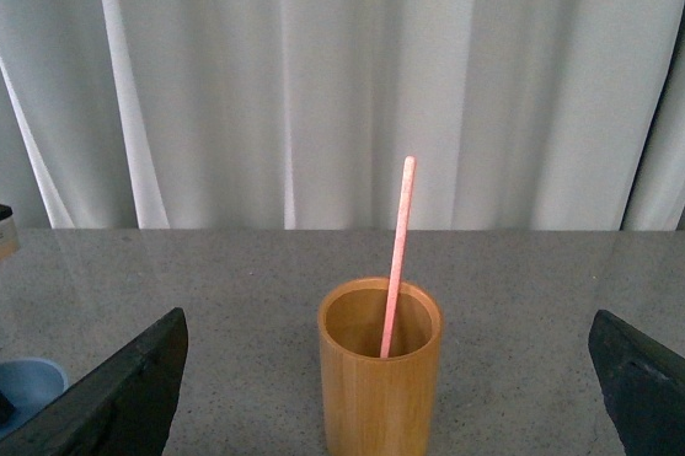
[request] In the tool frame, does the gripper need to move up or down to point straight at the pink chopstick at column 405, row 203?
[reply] It's down in the gripper's frame.
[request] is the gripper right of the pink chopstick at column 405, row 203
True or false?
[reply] false
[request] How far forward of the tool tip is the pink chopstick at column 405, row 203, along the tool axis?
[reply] The pink chopstick at column 405, row 203: 22.7 centimetres.
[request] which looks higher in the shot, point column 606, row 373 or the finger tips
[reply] The finger tips are higher in the shot.
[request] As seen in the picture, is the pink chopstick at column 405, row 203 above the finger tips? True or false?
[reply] True.
